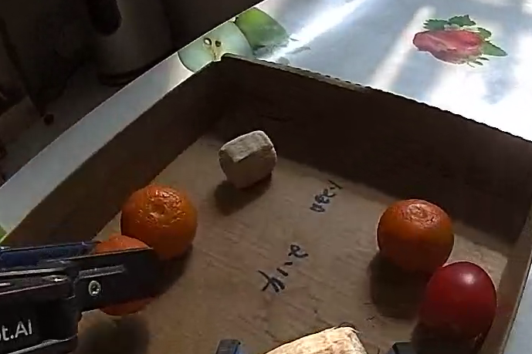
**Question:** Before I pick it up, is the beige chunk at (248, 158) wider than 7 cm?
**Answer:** no

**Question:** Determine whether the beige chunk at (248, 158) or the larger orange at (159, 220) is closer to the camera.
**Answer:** larger orange

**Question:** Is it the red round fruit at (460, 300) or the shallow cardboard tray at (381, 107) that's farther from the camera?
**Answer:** shallow cardboard tray

